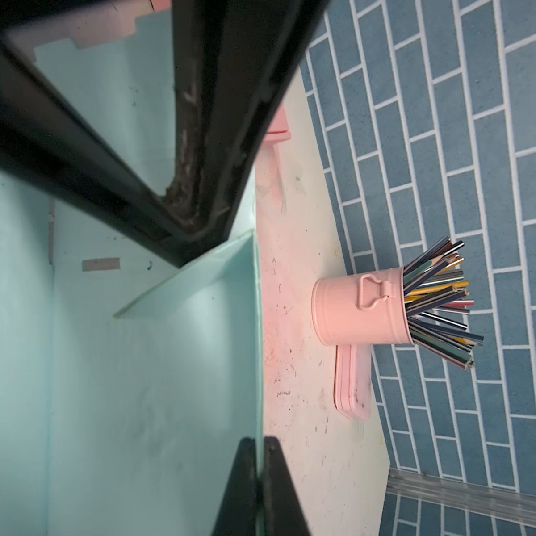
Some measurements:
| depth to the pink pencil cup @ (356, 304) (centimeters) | 38.1 |
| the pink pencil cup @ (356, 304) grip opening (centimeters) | 11.4 |
